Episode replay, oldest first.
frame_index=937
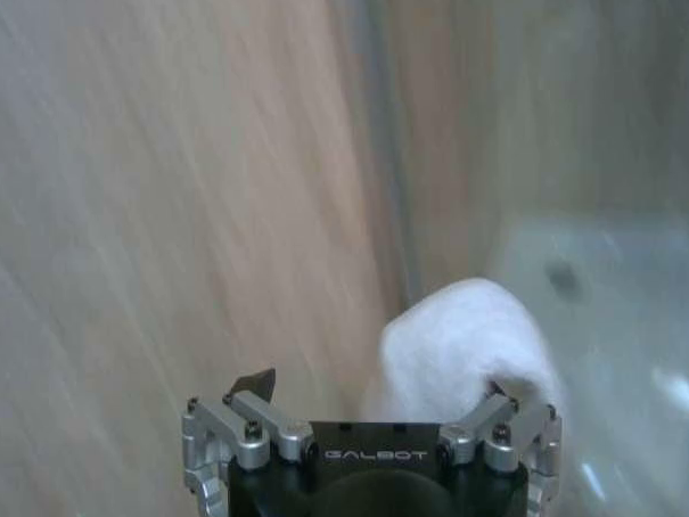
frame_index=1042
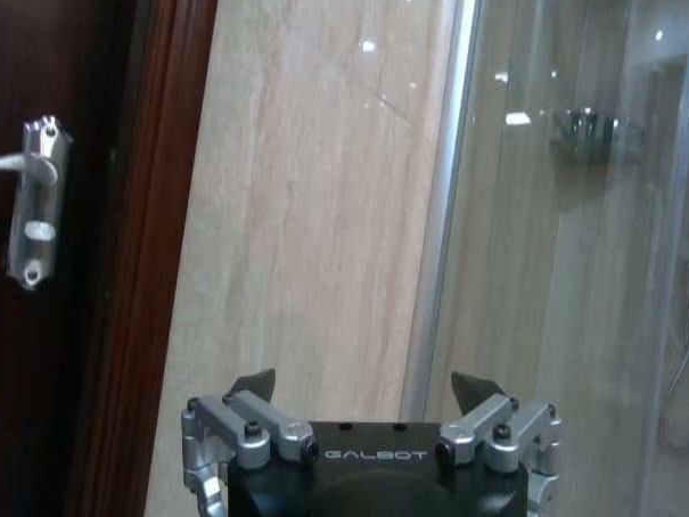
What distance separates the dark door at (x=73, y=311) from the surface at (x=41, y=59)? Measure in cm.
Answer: 21.7
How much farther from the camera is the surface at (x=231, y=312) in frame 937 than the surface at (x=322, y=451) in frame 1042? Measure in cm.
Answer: 20.5
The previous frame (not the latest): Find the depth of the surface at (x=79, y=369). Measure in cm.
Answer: 23.9
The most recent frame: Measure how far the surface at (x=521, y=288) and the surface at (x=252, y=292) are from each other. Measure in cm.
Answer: 46.7
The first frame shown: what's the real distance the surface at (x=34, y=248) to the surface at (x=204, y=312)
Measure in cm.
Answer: 12.2
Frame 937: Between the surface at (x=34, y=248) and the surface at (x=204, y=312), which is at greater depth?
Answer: surface at (x=204, y=312)
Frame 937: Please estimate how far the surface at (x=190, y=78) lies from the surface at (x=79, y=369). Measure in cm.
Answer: 17.5
